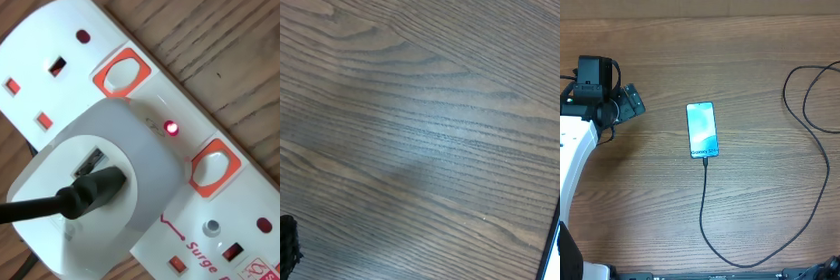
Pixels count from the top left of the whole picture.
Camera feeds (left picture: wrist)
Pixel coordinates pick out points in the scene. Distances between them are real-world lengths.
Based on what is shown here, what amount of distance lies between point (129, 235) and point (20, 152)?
103 millimetres

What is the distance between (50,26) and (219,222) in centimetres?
10.9

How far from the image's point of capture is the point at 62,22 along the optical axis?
0.527 ft

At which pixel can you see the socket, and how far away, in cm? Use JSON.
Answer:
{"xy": [211, 192], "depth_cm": 14.3}

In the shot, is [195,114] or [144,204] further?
[195,114]

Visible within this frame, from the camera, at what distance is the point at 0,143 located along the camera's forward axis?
20.6 cm

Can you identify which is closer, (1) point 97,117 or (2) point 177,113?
(1) point 97,117

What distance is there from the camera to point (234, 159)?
145mm

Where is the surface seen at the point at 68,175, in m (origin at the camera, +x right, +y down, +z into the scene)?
(-0.024, 0.012, 0.126)

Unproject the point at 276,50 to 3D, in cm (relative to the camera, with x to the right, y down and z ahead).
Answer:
(6.0, -3.9, 15.6)

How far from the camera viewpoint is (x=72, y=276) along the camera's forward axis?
130 mm

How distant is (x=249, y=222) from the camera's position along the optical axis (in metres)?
0.139

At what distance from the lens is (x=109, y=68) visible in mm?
155

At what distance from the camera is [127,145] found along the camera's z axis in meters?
0.120

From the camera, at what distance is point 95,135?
0.403ft

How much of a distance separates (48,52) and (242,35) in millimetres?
85

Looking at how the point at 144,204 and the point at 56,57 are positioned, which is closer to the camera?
the point at 144,204

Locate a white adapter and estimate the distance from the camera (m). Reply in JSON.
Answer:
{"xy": [64, 250], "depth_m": 0.129}

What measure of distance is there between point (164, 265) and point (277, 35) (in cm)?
11.2
